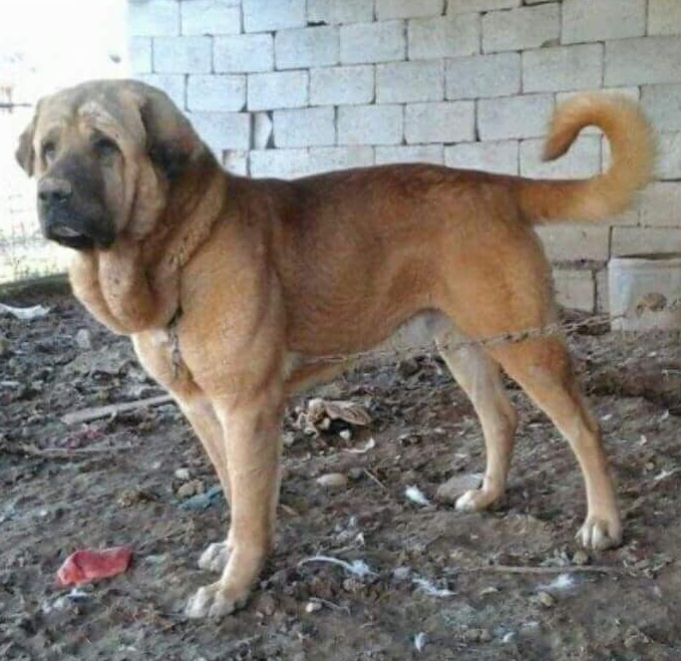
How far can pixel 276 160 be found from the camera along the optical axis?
9.51 meters

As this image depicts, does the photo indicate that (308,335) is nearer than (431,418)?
Yes

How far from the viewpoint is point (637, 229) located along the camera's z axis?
7991 millimetres

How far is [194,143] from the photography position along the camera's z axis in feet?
10.9

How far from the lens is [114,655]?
3205 mm

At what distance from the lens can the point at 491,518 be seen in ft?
13.5

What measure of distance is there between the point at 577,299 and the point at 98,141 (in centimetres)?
583

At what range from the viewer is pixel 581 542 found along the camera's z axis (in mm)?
3788

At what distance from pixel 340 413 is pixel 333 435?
5.9 inches

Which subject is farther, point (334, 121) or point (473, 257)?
point (334, 121)

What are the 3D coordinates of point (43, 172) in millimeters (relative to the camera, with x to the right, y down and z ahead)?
(-990, -529, 3193)

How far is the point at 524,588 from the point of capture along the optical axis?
3502 mm

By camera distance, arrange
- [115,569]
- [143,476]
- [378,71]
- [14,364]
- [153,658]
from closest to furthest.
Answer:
[153,658]
[115,569]
[143,476]
[14,364]
[378,71]

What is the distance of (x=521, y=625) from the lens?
3.25m

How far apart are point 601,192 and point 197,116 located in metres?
6.85

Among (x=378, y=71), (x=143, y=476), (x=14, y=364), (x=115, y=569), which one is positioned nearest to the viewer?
(x=115, y=569)

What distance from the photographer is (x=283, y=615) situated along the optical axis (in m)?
3.37

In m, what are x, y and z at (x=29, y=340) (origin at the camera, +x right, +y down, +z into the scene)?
(-2.51, 0.08, 7.74)

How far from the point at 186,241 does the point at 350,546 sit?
1426 mm

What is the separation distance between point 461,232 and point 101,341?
185 inches

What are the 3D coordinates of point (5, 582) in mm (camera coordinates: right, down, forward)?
(-1306, 981, 3743)

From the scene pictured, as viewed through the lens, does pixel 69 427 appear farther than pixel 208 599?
Yes

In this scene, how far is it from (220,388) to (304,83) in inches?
254
